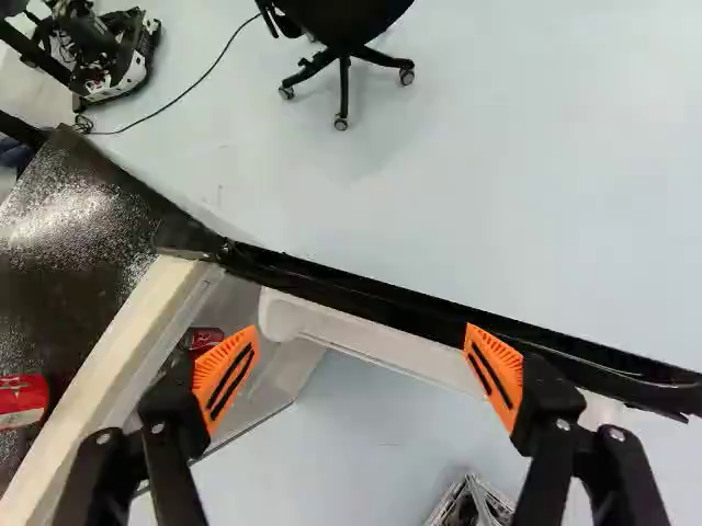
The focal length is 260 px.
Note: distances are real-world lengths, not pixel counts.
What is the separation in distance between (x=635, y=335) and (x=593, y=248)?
1.073ft

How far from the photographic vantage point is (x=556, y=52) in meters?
1.157

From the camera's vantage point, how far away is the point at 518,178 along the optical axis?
41.78 inches

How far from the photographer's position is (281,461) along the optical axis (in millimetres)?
984

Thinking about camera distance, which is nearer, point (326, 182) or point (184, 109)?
point (326, 182)

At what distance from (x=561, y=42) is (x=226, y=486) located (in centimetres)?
240.3

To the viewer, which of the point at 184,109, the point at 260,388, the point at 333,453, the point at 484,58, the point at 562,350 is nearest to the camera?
the point at 562,350

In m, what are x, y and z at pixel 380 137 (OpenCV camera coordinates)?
(0.090, -0.645, 1.227)

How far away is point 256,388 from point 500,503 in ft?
2.666

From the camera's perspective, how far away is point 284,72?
1432 mm

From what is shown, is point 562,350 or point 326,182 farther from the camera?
point 326,182

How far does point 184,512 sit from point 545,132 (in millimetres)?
1469

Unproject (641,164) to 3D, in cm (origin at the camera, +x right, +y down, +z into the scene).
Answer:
(109.2, -42.7, 98.1)

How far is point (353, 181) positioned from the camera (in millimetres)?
1200

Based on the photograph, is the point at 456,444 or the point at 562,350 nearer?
the point at 562,350

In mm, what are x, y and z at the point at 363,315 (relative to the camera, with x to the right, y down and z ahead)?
(3, 40, 256)

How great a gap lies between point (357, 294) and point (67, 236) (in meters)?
0.404

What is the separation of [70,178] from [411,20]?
170.2cm

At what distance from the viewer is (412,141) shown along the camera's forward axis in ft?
3.901

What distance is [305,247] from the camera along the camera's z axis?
1170 millimetres

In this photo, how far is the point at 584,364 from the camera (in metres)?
0.212

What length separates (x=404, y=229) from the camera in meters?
1.104

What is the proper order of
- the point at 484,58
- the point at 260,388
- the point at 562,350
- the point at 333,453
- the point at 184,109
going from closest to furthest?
the point at 562,350, the point at 260,388, the point at 333,453, the point at 484,58, the point at 184,109
